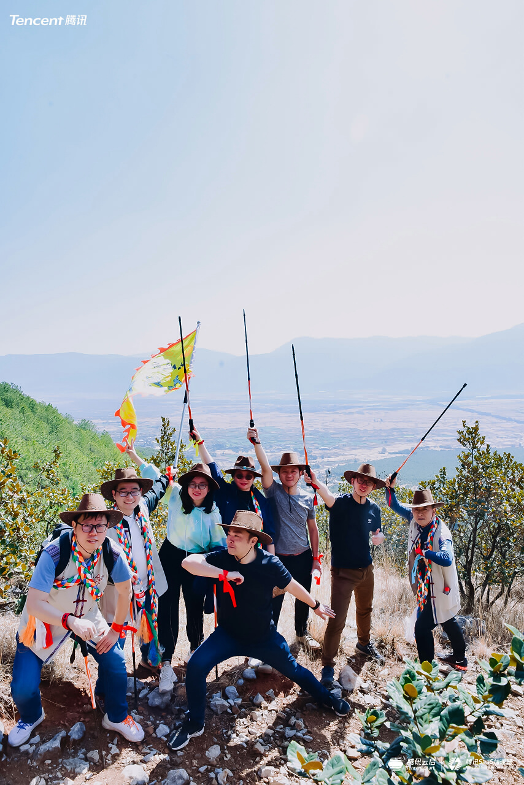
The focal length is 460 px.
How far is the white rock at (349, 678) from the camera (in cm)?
454.3
